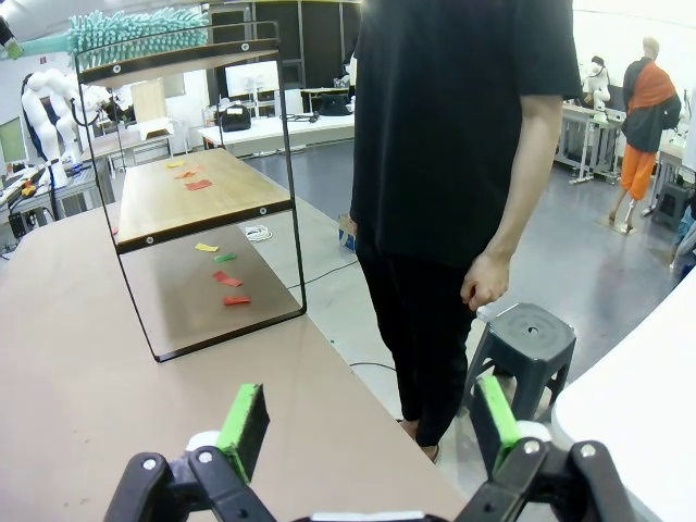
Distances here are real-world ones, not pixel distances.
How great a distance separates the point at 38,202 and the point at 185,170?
6.267 ft

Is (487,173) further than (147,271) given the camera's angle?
No

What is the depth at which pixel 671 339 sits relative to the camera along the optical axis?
41.3cm

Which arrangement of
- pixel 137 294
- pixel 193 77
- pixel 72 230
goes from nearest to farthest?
pixel 137 294
pixel 72 230
pixel 193 77

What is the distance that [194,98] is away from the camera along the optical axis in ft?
16.828

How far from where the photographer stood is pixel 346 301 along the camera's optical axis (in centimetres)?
207.2

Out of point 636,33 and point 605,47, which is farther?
point 605,47

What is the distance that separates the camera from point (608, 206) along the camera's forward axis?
9.723ft

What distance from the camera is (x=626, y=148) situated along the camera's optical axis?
2.259 metres

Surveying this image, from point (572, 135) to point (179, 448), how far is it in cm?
469.3

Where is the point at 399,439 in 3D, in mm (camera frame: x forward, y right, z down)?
(344, 48, 158)

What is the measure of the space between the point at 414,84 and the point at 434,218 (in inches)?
8.19

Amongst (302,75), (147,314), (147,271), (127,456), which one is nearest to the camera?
(127,456)

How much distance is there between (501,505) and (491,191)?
0.541 meters

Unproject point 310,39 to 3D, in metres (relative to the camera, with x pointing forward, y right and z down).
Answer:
(6.466, -0.732, -4.394)

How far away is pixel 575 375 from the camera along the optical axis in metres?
1.395

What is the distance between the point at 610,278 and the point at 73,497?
2.513 metres

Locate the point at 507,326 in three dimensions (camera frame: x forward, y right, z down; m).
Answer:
(1.129, 0.486, 0.167)

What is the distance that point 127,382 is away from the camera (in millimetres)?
407

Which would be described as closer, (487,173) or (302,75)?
(487,173)

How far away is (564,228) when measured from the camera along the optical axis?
257.1 centimetres

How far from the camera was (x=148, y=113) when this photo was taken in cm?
201.1

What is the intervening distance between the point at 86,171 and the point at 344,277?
1870 mm
